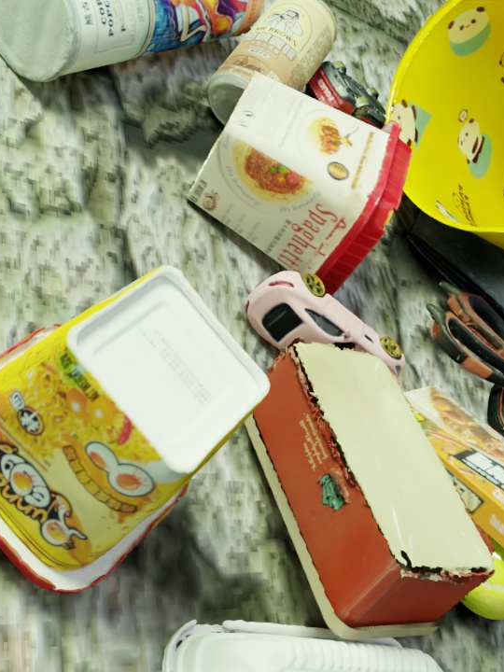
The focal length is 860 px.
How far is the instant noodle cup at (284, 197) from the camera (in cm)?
60.2
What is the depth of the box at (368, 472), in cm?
49.7
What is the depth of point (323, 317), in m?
0.559
